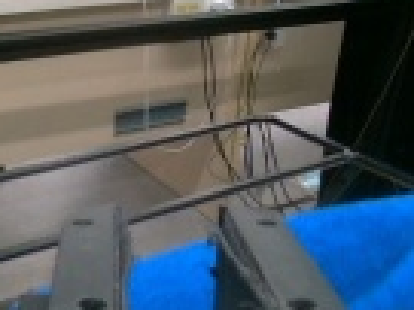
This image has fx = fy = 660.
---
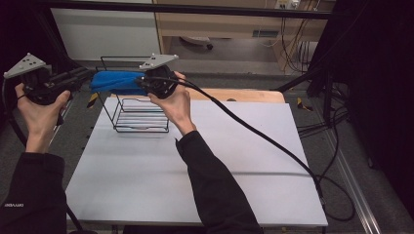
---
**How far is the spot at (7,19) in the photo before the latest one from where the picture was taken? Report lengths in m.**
1.34m

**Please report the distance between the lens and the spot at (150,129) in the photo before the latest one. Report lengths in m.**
1.72m

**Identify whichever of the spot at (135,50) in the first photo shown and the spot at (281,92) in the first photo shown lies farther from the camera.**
the spot at (281,92) in the first photo shown

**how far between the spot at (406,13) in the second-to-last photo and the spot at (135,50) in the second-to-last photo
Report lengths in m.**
0.60m

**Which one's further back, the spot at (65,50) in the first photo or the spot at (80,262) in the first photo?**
the spot at (65,50) in the first photo

